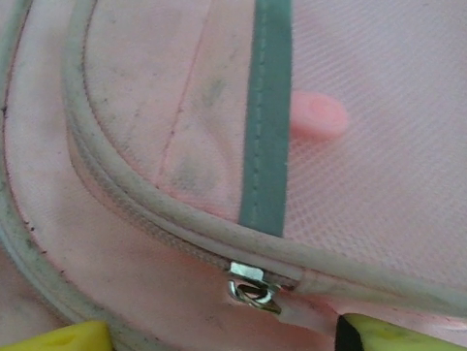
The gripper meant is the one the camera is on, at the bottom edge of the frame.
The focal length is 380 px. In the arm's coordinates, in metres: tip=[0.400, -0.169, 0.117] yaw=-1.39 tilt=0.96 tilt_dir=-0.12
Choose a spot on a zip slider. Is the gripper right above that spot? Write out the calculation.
Zip slider: pixel (256, 293)
Going straight down, the gripper lands at: (220, 337)
Offset right in the image ≈ 0.004 m
Offset up in the image ≈ 0.008 m
Image right, in the arm's axes = (cos(yaw), sin(yaw)) = (cos(-1.39), sin(-1.39)) = (0.180, -0.984)
Image up, in the arm's axes = (-sin(yaw), cos(yaw)) = (0.984, 0.180)
Move = offset right × image right + offset up × image up = 0.004 × (0.180, -0.984) + 0.008 × (0.984, 0.180) = (0.009, -0.002) m
Goal = tip + move = (0.400, -0.169) + (0.009, -0.002) = (0.409, -0.171) m
Length of the move = √(0.009² + (-0.002)²) = 0.009 m
Lined up (within 0.02 m)? 0.009 < 0.02, so yes
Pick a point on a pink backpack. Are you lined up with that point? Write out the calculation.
Pink backpack: pixel (191, 147)
Going straight down, the gripper lands at: (220, 337)
Offset right in the image ≈ -0.015 m
Offset up in the image ≈ 0.040 m
Image right, in the arm's axes = (cos(yaw), sin(yaw)) = (cos(-1.39), sin(-1.39)) = (0.180, -0.984)
Image up, in the arm's axes = (-sin(yaw), cos(yaw)) = (0.984, 0.180)
Move = offset right × image right + offset up × image up = -0.015 × (0.180, -0.984) + 0.040 × (0.984, 0.180) = (0.037, 0.022) m
Goal = tip + move = (0.400, -0.169) + (0.037, 0.022) = (0.437, -0.147) m
Length of the move = √(0.037² + 0.022²) = 0.043 m
Lined up (within 0.02 m)? 0.043 ≥ 0.02, so no
